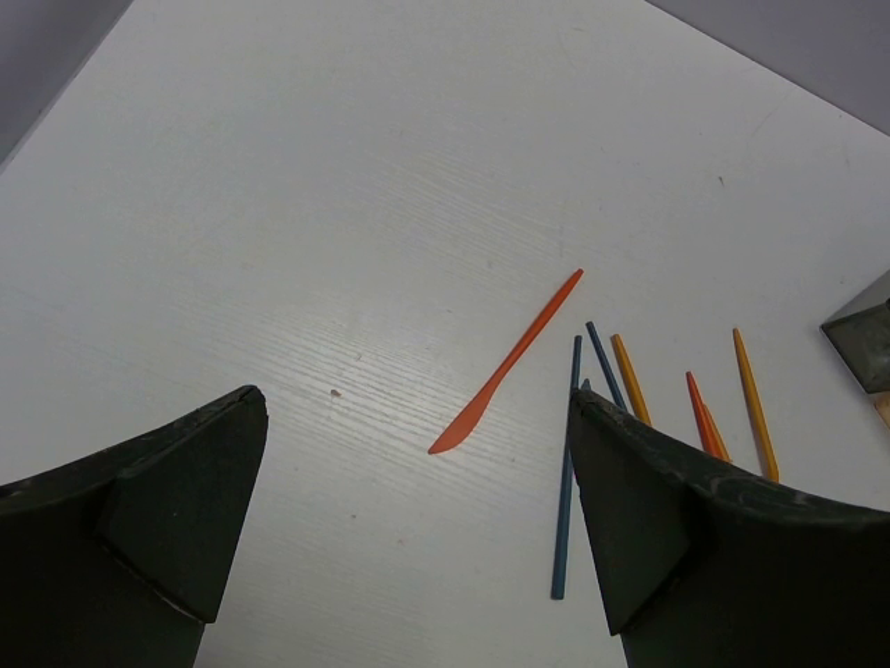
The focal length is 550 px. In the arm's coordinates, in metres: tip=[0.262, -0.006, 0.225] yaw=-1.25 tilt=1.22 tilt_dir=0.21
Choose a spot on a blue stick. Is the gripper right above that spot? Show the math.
Blue stick: pixel (558, 590)
Spot straight below the gripper: (329, 469)
Error right in the image ≈ 0.155 m
Error up in the image ≈ -0.076 m
Image right, in the arm's axes = (cos(yaw), sin(yaw)) = (cos(-1.25), sin(-1.25)) = (0.315, -0.949)
Image up, in the arm's axes = (-sin(yaw), cos(yaw)) = (0.949, 0.315)
Move = error right × image right + error up × image up = 0.155 × (0.315, -0.949) + (-0.076) × (0.949, 0.315) = (-0.023, -0.171) m
Target = tip + move = (0.262, -0.006) + (-0.023, -0.171) = (0.239, -0.177) m
Distance to move = √((-0.023)² + (-0.171)²) = 0.173 m
Lined up (within 0.02 m)? 0.173 ≥ 0.02, so no
